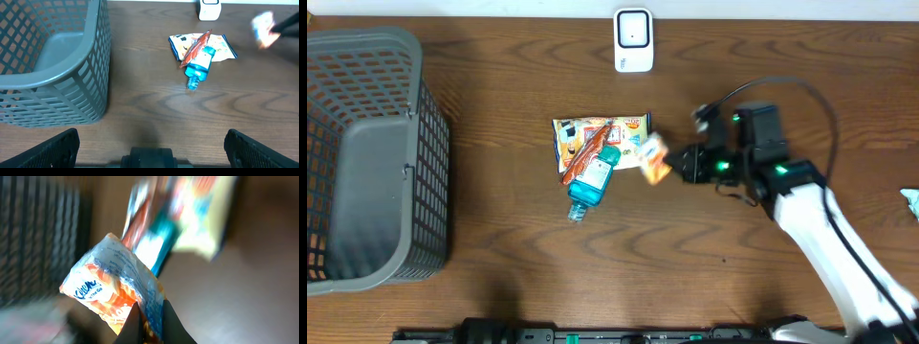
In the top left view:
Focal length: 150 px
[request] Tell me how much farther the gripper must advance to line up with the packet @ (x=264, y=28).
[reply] 33.0 cm ahead.
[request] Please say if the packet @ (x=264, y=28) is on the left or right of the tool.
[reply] The answer is right.
